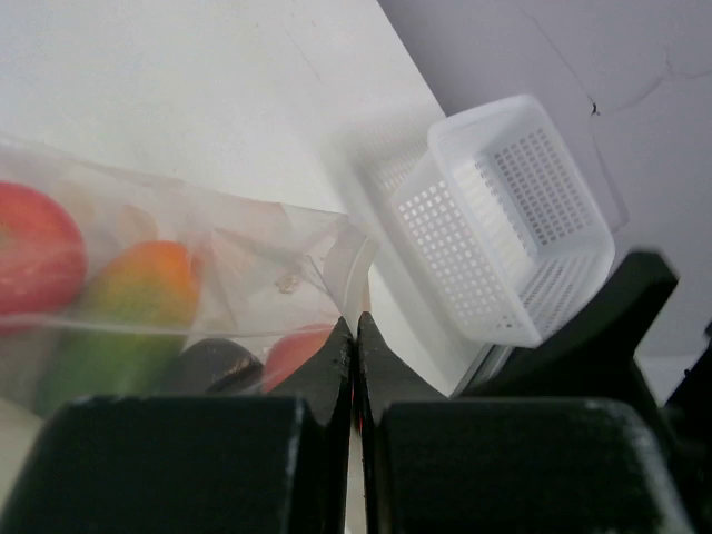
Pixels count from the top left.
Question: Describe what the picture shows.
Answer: A dark gripper is closed at the edge of a clear plastic bag holding colourful fruit or vegetable shapes, with an empty basket beside it on a pale surface.

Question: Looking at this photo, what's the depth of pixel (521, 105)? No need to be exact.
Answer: 591mm

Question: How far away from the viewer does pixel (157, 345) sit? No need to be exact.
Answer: 275mm

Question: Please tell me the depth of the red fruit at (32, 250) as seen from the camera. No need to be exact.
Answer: 253mm

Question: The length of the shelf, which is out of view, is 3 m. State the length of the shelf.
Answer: The shelf is 3 m long.

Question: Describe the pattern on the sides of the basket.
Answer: Rows of small holes

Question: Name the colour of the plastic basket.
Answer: The plastic basket is white.

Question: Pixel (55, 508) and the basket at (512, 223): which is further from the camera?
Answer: the basket at (512, 223)

